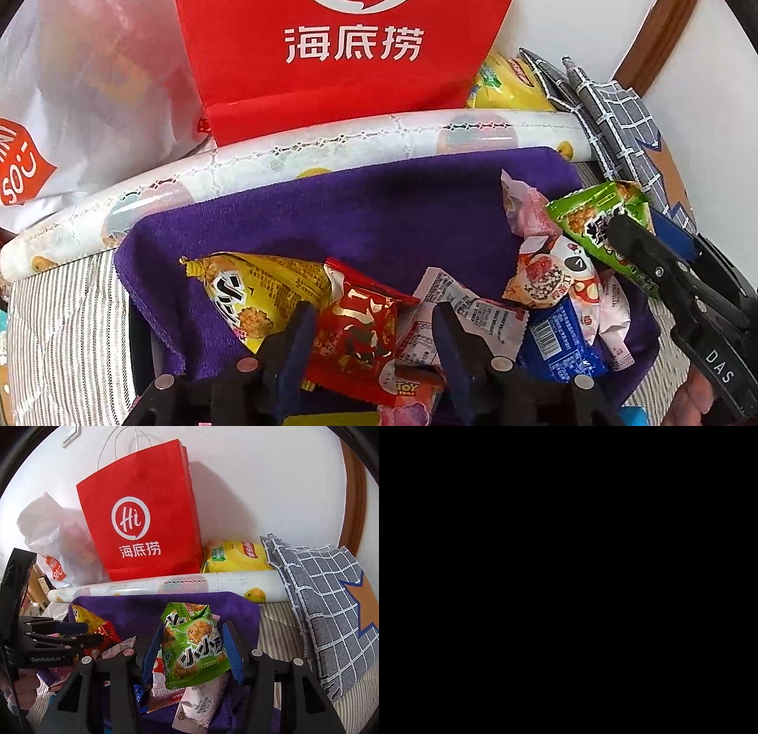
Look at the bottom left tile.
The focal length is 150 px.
Q: Give me the difference in range between the rolled white printed sheet at 189,585 and the pink-and-white wrapper at 196,705, the first being farther.
A: 5.4 in.
Q: How far does the camera sit from the yellow crisp bag at 234,556?
A: 11.1 in.
Q: Which is nearer in depth, the tall red paper carrier bag at 144,525 or the green foil snack packet at 193,643?
A: The green foil snack packet.
